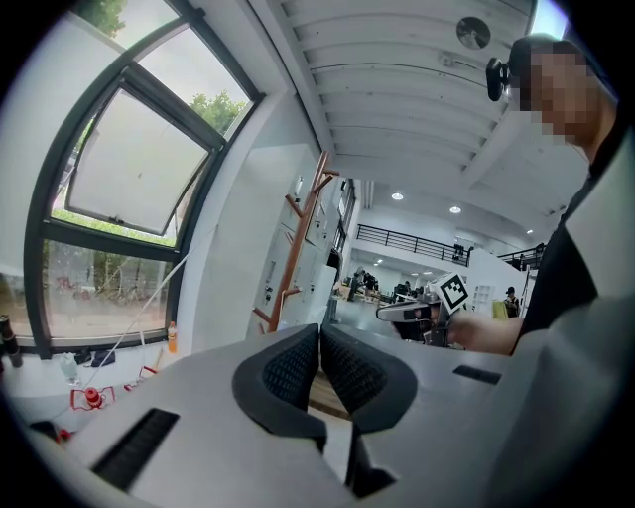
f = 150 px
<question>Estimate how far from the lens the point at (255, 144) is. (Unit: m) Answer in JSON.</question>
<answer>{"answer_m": 0.890}</answer>
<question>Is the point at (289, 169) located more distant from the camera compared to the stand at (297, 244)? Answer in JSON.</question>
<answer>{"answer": true}</answer>
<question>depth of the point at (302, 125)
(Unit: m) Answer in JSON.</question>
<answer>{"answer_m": 1.325}</answer>
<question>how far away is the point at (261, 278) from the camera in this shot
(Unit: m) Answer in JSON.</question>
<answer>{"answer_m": 0.652}</answer>
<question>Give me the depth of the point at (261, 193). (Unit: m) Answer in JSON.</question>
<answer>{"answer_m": 0.733}</answer>
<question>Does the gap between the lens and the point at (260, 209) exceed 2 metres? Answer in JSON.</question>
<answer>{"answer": false}</answer>
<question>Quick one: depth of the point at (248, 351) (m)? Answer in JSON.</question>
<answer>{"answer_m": 0.062}</answer>
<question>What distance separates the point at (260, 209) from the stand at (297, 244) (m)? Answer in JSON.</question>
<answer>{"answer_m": 0.330}</answer>
